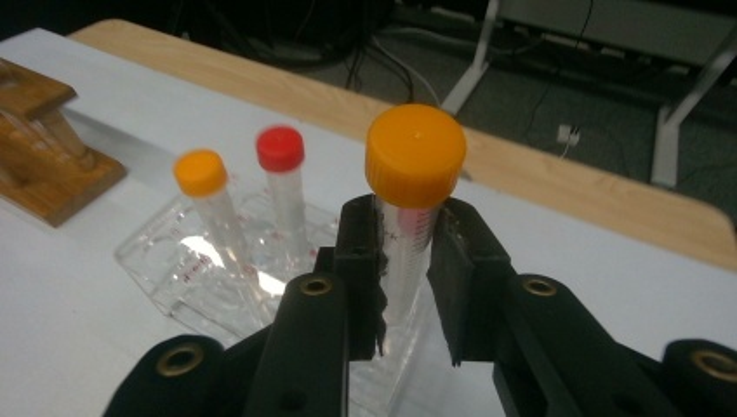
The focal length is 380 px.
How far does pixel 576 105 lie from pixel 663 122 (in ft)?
0.993

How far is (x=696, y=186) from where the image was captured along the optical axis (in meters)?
1.235

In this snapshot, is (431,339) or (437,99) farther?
(437,99)

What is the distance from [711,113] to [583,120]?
0.557 metres

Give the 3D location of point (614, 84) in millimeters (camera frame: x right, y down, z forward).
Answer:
(1072, -538, 1631)

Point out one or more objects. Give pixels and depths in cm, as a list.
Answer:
- orange-capped tube (412, 200): 6.5 cm

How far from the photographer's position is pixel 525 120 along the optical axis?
1436mm

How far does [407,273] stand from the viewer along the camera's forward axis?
9.6 cm

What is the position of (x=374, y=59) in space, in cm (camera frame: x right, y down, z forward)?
(3.1, -66.9, 170.5)

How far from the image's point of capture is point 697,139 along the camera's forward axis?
54.89 inches

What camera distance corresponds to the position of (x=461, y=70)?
1.660 meters

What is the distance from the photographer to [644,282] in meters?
0.273

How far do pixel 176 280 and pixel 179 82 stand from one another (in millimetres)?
314

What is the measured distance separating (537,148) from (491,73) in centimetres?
49.7

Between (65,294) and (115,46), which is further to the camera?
(115,46)

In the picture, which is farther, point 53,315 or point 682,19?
point 682,19

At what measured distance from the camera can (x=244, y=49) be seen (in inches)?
57.15

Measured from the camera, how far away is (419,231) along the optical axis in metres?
0.084
